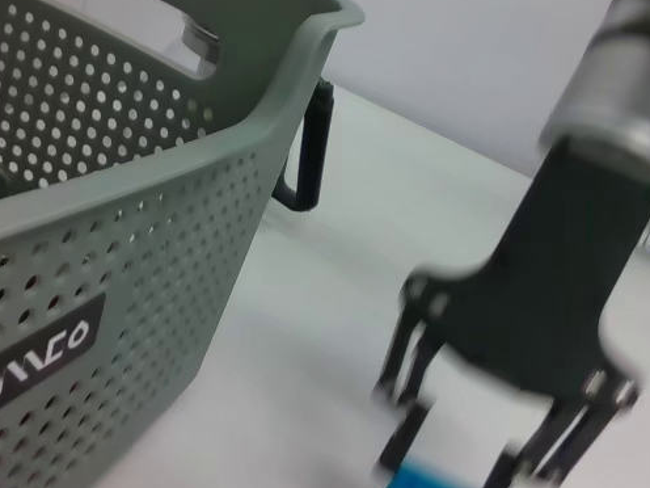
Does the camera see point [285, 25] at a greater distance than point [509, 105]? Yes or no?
no
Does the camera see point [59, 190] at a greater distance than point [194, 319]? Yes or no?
no
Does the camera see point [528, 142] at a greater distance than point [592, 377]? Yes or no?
yes
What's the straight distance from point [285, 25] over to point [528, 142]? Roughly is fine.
About 622 millimetres.
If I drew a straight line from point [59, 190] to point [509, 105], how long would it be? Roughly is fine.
I get 785 millimetres.
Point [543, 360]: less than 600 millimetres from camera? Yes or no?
yes
